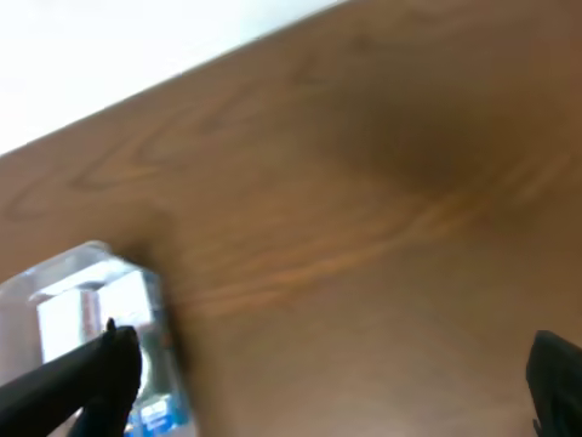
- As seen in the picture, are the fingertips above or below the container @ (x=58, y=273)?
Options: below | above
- below
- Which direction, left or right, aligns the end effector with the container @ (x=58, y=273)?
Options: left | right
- left
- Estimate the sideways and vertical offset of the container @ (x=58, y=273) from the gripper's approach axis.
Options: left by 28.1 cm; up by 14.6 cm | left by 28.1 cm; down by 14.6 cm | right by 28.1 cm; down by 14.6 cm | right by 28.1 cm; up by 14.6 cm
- left by 28.1 cm; down by 14.6 cm
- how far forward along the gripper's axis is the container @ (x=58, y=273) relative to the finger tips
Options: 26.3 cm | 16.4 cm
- 26.3 cm
